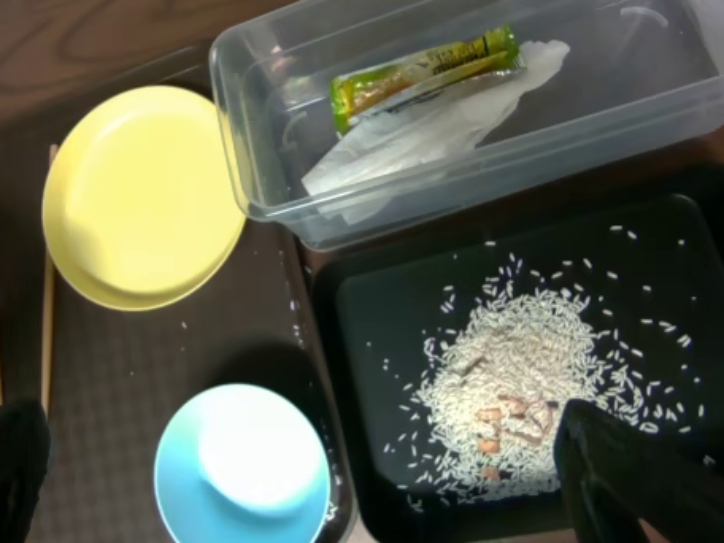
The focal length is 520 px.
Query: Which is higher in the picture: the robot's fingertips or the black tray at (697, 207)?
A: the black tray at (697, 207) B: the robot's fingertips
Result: A
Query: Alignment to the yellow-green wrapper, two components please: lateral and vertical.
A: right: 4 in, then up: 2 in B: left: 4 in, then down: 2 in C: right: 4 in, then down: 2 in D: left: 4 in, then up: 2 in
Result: A
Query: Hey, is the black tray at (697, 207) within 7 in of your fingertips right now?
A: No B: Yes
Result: A
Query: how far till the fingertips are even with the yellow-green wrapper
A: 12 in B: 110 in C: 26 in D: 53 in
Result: A
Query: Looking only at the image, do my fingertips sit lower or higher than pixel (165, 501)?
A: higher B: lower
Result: A
